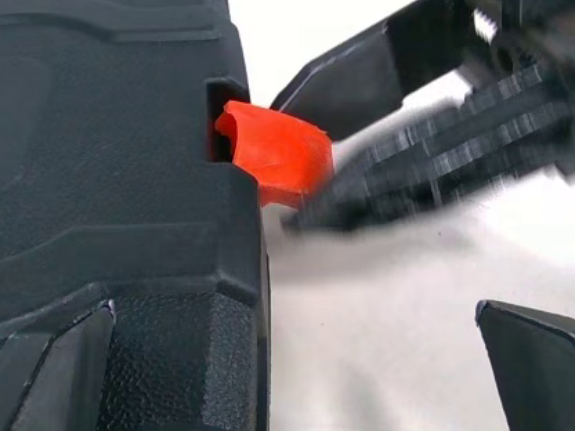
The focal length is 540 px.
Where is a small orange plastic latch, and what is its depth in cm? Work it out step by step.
Location: (279, 148)
Edges: (249, 104), (310, 192)
Size in pixels = sqrt((310 - 249)^2 + (192 - 104)^2) = 107 px
True size ≈ 3.0 cm
Depth = focal length * true size / size in pixels = 540 * 3.0 / 107 = 15.1 cm
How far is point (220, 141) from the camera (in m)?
0.15
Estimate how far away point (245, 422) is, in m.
0.10
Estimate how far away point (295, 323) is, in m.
0.18
